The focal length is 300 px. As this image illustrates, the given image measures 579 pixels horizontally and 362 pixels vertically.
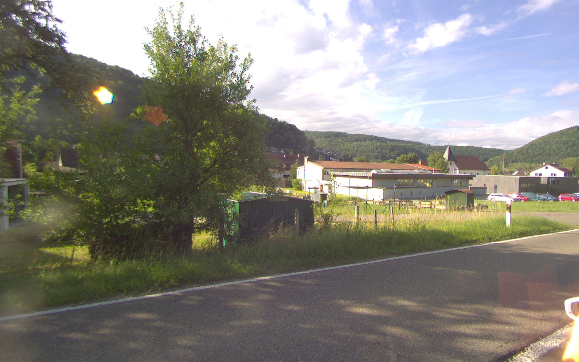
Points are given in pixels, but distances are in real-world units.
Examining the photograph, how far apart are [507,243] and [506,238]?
734 mm

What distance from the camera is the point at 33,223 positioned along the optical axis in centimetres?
1185

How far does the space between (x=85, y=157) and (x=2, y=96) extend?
508 centimetres

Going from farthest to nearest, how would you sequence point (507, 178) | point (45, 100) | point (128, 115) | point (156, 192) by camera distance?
point (507, 178)
point (45, 100)
point (128, 115)
point (156, 192)

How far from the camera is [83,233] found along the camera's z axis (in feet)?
19.3

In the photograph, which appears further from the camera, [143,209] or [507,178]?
[507,178]

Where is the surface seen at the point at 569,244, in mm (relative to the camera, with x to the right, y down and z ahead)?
(7003, 1492, 7491)

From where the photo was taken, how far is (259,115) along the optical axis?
7284 mm

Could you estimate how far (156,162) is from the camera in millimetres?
6982

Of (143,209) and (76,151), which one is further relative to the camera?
(143,209)

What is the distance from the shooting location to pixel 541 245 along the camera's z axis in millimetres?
7418

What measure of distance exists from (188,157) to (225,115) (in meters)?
1.15

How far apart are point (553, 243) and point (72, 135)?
1129cm

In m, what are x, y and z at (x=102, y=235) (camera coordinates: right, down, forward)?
(-4.49, 1.18, 7.05)

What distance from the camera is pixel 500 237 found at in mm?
8579

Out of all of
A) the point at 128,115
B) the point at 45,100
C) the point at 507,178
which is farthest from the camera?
the point at 507,178

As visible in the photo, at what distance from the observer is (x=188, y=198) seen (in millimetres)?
5618

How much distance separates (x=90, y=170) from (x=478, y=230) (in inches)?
388

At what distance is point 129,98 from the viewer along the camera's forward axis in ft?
17.9

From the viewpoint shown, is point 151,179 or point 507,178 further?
point 507,178

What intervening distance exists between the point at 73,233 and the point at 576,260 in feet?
34.6

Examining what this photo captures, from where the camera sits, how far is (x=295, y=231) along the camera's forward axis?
25.9 feet

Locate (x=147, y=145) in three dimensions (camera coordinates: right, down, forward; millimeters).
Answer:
(-2814, -701, 5768)
